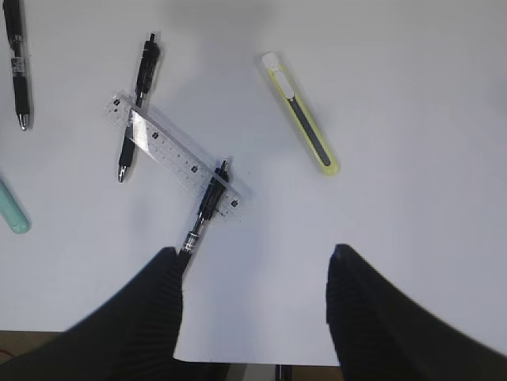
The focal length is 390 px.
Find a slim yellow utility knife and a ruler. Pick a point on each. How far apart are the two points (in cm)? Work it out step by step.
Slim yellow utility knife: at (277, 71), depth ≈ 36.0 cm
Ruler: at (155, 139), depth ≈ 37.0 cm
Difference in the image plane ≈ 13.1 cm
Depth difference = 37.0 - 36.0 = 1.0 cm
Total distance = √(difference in the image plane² + depth difference²) = √(13.1² + 1.0²) = 13.1 cm
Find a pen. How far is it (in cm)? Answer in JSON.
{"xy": [150, 51], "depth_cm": 37.5}
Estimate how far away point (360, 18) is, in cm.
36.5
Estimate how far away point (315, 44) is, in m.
0.368
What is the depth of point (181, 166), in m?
0.367
